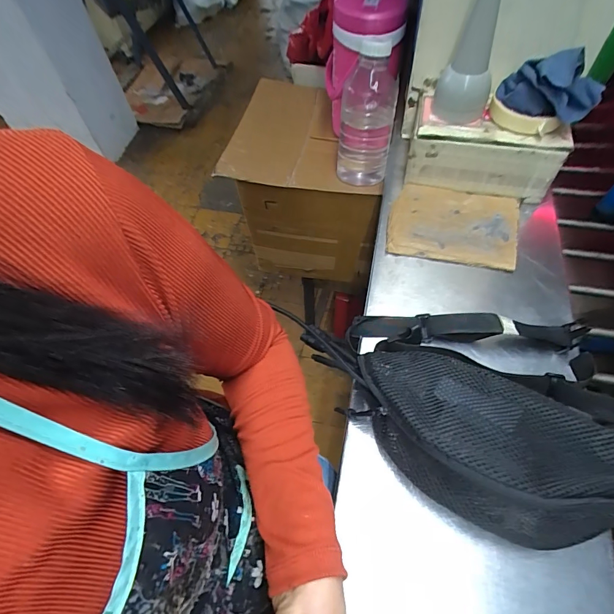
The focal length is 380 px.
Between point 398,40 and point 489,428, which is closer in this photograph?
point 489,428

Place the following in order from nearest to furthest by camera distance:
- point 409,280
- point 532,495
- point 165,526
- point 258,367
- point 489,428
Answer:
point 165,526, point 532,495, point 489,428, point 258,367, point 409,280

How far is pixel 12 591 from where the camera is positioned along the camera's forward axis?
14.4 cm

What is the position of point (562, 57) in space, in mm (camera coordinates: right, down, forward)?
(300, -293, 450)

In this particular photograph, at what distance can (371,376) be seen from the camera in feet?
1.153

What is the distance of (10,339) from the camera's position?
0.441 ft

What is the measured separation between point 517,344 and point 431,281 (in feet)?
0.394

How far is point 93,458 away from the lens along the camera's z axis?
6.41 inches

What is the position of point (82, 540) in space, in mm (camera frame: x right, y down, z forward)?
(-97, 101, 166)

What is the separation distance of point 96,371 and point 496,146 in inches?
20.82

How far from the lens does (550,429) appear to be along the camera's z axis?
0.311m

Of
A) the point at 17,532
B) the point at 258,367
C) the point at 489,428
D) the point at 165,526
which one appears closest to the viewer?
the point at 17,532

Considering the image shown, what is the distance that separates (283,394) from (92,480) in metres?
0.184

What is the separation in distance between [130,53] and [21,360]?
9.002 feet

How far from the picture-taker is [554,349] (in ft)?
1.384

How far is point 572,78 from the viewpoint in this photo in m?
0.450

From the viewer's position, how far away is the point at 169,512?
0.612 ft

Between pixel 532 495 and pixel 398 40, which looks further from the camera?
pixel 398 40

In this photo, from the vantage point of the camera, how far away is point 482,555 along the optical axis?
32.7cm

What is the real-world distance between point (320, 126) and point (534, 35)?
1.414ft

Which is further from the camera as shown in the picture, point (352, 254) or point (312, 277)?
point (312, 277)

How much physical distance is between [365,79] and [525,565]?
662 millimetres

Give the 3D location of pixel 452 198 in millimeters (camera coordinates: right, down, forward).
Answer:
(210, -157, 554)
